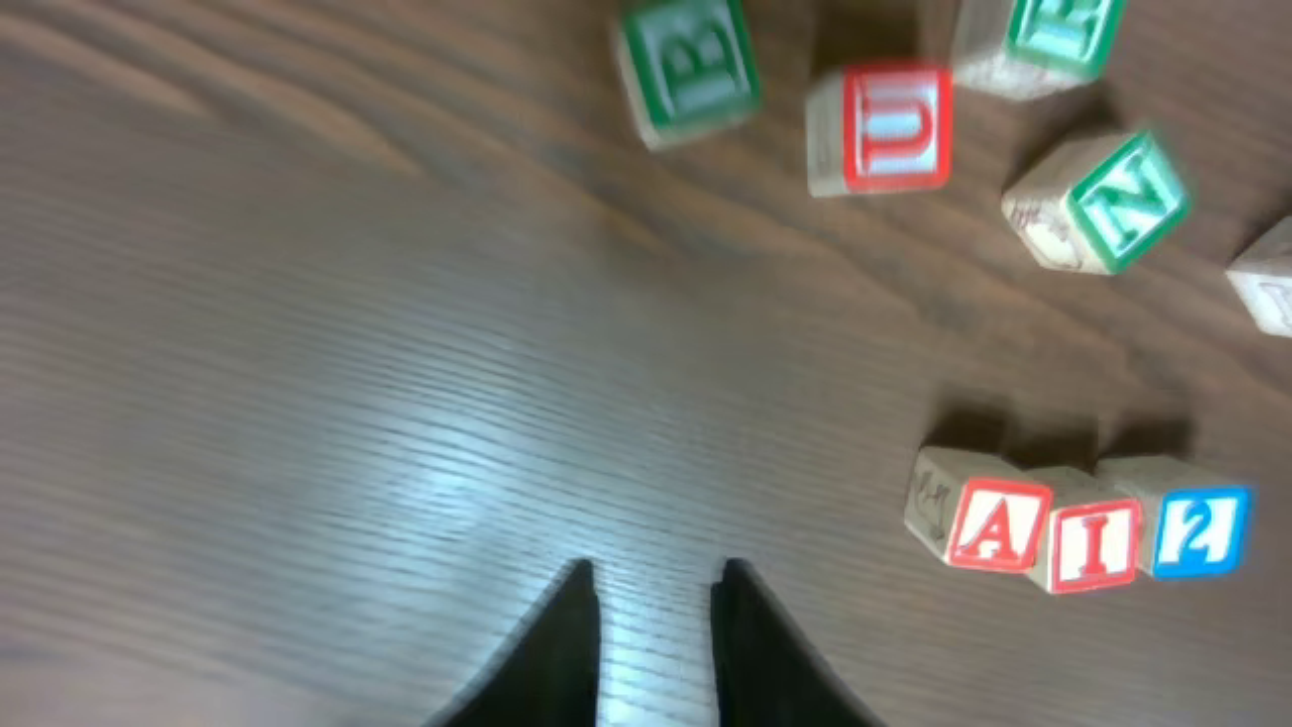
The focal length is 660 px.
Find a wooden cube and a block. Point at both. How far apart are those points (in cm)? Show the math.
Wooden cube: pixel (1087, 554), depth ~ 20.7 cm
Block: pixel (1097, 204), depth ~ 18.2 cm
Difference in the image plane ~ 10.6 cm
Depth difference = 20.7 - 18.2 = 2.5 cm
Total distance = sqrt(difference in the image plane**2 + depth difference**2) = sqrt(10.6**2 + 2.5**2) = 10.9 cm
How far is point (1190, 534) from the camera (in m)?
0.208
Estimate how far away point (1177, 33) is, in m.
0.204
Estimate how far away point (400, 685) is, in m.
0.228
